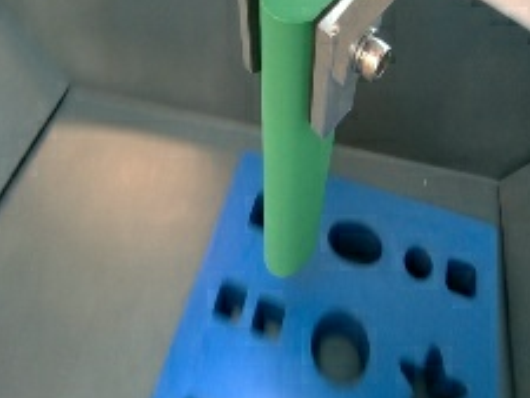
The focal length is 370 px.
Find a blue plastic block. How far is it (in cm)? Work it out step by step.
Location: (387, 342)
Endpoints: (187, 307), (500, 307)
Span in pixels = 500 - 187 = 313 px
True span ≈ 24.0 cm
Depth = focal length · true span / span in pixels = 370 · 24.0 / 313 = 28.4 cm
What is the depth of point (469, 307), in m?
0.275
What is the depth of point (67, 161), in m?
0.437
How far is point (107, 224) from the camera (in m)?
0.393
